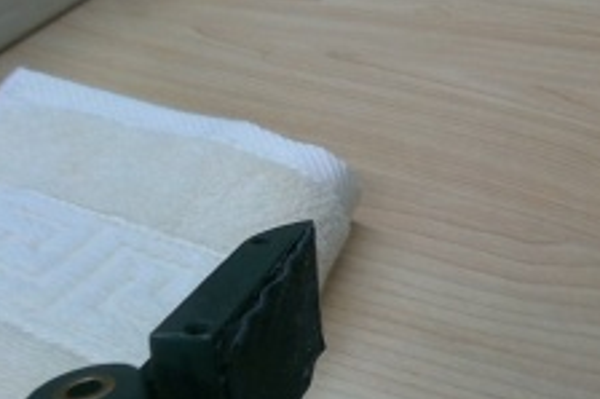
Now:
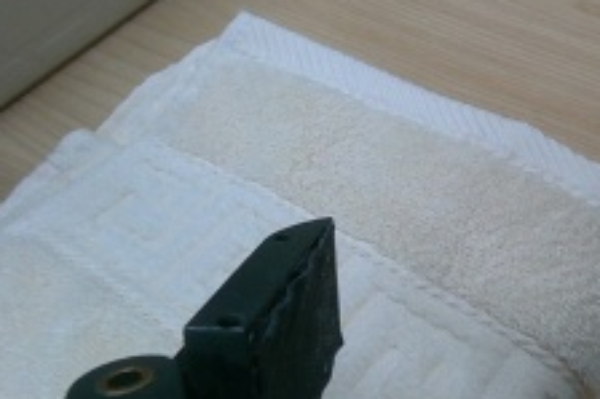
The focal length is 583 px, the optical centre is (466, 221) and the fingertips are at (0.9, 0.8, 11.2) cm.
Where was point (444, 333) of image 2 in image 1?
[172, 264]
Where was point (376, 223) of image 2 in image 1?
[125, 201]
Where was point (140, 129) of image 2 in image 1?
out of view
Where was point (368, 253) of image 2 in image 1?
[119, 222]
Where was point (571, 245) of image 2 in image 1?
[272, 194]
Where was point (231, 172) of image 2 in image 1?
[4, 184]
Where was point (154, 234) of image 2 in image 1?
out of view
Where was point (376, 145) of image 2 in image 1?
[128, 150]
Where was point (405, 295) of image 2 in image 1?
[145, 246]
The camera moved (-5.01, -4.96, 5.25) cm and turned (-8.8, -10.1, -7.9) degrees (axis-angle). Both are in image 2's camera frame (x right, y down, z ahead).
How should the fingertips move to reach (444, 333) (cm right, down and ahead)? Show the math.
Match in image 1: (172, 264)
Lens distortion: small
With the camera's turn undone = (172, 264) rotated by (8.8, 10.1, 7.9) degrees = (293, 143)
Disparity in y = 143 − 333 = -190 px
Pixels from centre = 143 − 221 = -78 px
Depth = (focal length × move down − pixels from centre × move ahead) / disparity = (583 × (-4.96) − (-78) × 5.25) / (-190) = (-2891.68 − (-409.5)) / (-190) = -2482.18 / (-190) = 13.1 cm
Right of the camera = (x − centre x) × depth / focal length = (444 − 466) × 13.1 / 583 = -0.5 cm
Down from the camera = (y − centre y) × depth / focal length = (333 − 221) × 13.1 / 583 = 2.5 cm
From the fingertips = (right, down, depth) − fingertips = (-0.5, 2.5, 13.1) − (0.9, 0.8, 11.2) = (-1.4, 1.7, 1.9) cm
Between the fingers? no
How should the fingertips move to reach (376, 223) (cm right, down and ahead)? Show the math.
Match in image 1: (125, 201)
Lens distortion: small
With the camera's turn undone = (125, 201) rotated by (8.8, 10.1, 7.9) degrees = (257, 78)
Disparity in y = 78 − 223 = -145 px
Pixels from centre = 78 − 221 = -143 px
Depth = (focal length × move down − pixels from centre × move ahead) / disparity = (583 × (-4.96) − (-143) × 5.25) / (-145) = (-2891.68 − (-750.75)) / (-145) = -2140.93 / (-145) = 14.8 cm
Right of the camera = (x − centre x) × depth / focal length = (376 − 466) × 14.8 / 583 = -2.3 cm
Down from the camera = (y − centre y) × depth / focal length = (223 − 221) × 14.8 / 583 = 0.1 cm
From the fingertips = (right, down, depth) − fingertips = (-2.3, 0.1, 14.8) − (0.9, 0.8, 11.2) = (-3.2, -0.7, 3.6) cm
Between the fingers? no
